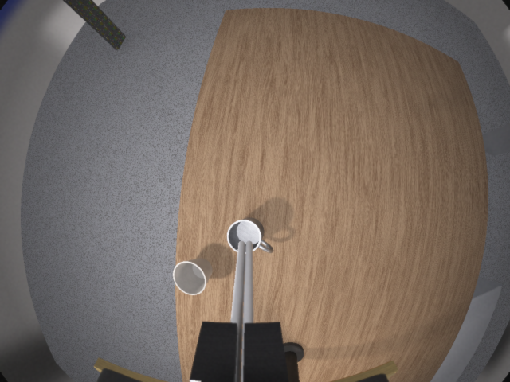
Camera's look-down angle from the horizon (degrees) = 82
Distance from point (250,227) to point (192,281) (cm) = 21.7
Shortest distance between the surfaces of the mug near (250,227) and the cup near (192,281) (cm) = 9.4
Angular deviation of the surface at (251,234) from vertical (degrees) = 90
